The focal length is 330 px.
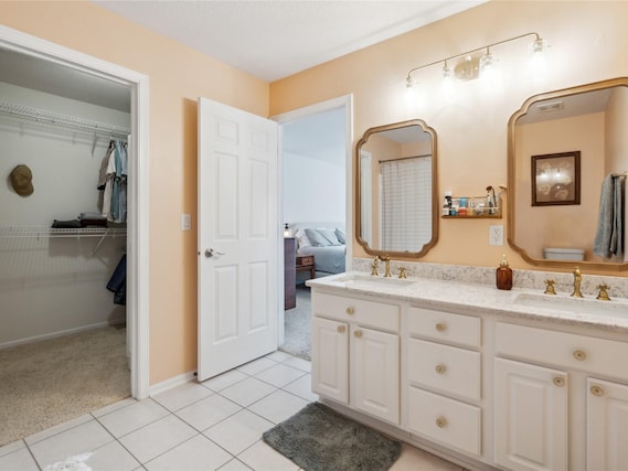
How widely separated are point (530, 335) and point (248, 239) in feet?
6.74

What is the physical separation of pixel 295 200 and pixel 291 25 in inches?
167

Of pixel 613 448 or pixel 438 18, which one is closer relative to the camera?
pixel 613 448

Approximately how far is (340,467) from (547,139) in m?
1.97

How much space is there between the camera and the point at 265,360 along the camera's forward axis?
2.87 meters

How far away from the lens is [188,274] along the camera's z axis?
2543mm

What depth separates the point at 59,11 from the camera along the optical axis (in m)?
1.93

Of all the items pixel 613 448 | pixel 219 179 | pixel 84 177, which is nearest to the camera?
pixel 613 448

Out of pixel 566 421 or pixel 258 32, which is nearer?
pixel 566 421

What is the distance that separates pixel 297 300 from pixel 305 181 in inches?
104

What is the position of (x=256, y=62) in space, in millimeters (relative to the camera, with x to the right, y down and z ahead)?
(-465, -1418, 2732)

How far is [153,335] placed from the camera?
235 cm

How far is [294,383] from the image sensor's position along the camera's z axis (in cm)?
245

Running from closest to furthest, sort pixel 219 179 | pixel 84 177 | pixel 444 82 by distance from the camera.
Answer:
pixel 444 82, pixel 219 179, pixel 84 177

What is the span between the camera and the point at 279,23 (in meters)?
2.20

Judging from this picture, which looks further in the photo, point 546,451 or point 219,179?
point 219,179

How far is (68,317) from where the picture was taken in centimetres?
352

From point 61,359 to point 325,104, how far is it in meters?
3.09

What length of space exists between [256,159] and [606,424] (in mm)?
2632

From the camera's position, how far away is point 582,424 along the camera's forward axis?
48.6 inches

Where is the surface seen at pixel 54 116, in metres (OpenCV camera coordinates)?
(-2.47, -1.14, 3.26)

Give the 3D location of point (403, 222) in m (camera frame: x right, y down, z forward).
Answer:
(0.62, -0.09, 2.28)

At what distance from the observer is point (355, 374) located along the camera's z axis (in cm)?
188
